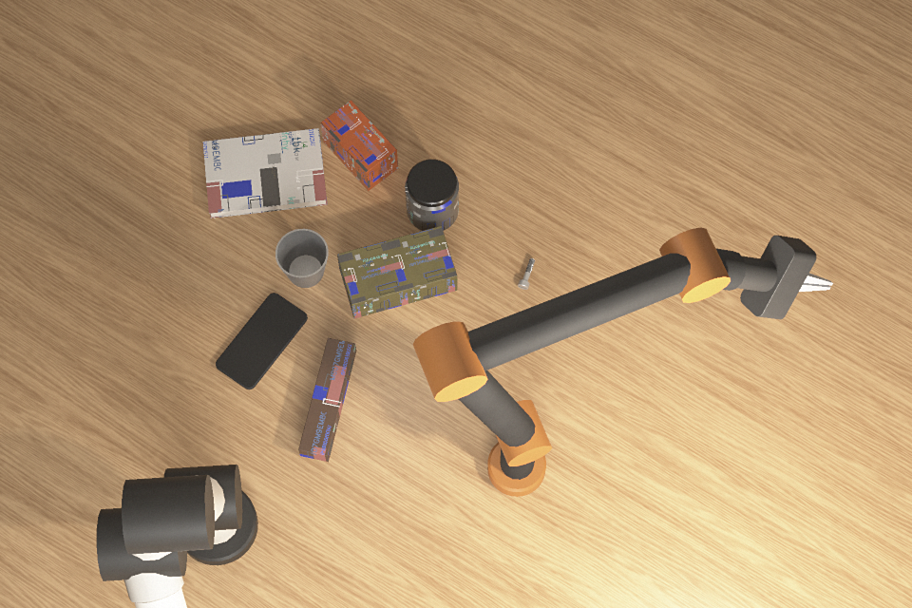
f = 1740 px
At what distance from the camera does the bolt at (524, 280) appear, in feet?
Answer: 9.5 ft.
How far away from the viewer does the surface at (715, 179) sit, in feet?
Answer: 9.7 ft.
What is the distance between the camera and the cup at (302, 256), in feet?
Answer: 9.6 ft.
